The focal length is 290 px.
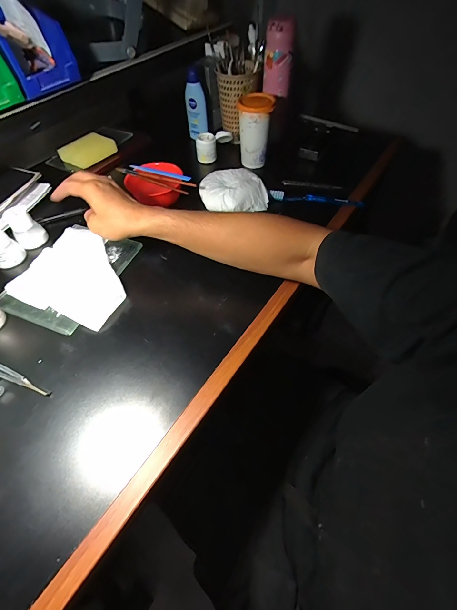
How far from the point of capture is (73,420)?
35.2 cm

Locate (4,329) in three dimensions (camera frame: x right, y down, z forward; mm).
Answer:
(-334, 36, 431)

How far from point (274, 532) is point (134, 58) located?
0.900 meters

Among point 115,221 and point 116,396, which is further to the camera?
point 115,221

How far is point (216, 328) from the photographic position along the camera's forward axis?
1.379 feet

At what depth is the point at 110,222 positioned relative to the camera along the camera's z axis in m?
0.411

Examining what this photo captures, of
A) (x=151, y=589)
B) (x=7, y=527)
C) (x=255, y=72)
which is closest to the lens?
(x=7, y=527)

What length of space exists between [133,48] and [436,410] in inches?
29.60

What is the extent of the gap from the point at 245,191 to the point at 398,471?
0.477 meters

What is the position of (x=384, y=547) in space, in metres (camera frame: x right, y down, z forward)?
(0.137, 0.213, 0.255)

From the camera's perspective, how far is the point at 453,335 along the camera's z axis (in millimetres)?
235

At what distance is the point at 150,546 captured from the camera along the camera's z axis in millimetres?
906

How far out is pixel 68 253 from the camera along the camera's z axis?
49.5 centimetres

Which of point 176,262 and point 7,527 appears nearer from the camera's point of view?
point 7,527

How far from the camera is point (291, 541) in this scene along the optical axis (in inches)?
17.78

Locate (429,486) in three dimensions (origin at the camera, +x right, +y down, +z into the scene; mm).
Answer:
(168, 152, 242)

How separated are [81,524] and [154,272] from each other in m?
0.337

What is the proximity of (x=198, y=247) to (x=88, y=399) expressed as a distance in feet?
0.808

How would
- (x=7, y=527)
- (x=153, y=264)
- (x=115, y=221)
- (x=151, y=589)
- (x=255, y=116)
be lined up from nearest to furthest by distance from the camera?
(x=7, y=527) → (x=115, y=221) → (x=153, y=264) → (x=255, y=116) → (x=151, y=589)

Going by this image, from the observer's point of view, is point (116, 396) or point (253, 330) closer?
point (116, 396)

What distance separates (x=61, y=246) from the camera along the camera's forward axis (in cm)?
50.3

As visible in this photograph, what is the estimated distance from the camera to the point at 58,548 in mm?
281

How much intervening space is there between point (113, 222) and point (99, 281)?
0.326 ft
